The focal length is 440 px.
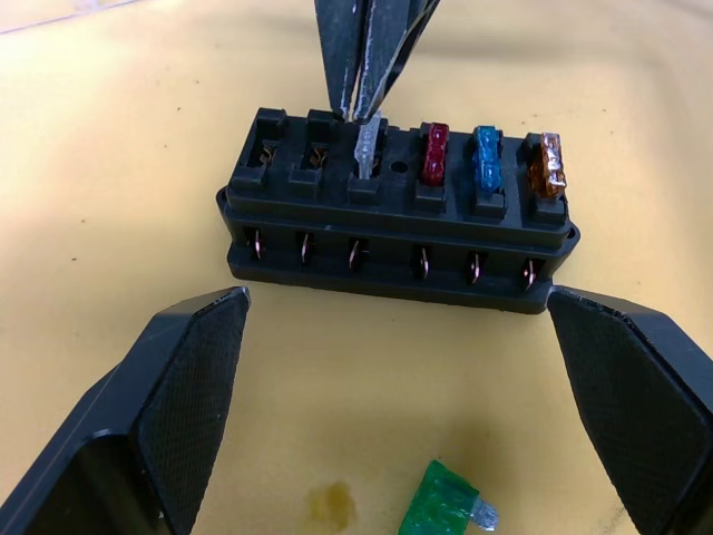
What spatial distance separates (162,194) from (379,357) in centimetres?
9.6

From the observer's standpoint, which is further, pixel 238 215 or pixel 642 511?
pixel 238 215

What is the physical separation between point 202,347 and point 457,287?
0.252 feet

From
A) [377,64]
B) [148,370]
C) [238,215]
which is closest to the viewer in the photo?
[148,370]

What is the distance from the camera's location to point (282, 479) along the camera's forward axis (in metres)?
0.107

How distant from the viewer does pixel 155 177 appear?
16.0cm

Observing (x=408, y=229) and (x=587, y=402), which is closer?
(x=587, y=402)

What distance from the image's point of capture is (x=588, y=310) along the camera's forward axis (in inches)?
3.30

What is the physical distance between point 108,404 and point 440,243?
87 mm

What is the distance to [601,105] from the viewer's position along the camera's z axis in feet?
0.598

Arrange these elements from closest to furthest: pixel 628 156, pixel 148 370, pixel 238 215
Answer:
pixel 148 370
pixel 238 215
pixel 628 156

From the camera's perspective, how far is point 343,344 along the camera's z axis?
0.128 metres

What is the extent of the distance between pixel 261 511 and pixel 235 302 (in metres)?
0.051

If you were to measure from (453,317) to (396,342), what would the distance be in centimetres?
1.9

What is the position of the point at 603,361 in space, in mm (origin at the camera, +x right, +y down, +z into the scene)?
(44, 17, 78)

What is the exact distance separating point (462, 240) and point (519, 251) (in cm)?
1.5

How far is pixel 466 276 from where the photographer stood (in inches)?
5.03

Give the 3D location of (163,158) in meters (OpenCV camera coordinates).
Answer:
(-0.073, -0.040, 0.164)

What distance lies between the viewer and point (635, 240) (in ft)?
0.473

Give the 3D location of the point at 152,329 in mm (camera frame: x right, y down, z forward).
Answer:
(-34, 10, 72)

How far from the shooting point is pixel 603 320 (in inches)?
3.07

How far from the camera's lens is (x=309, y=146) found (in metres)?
0.130
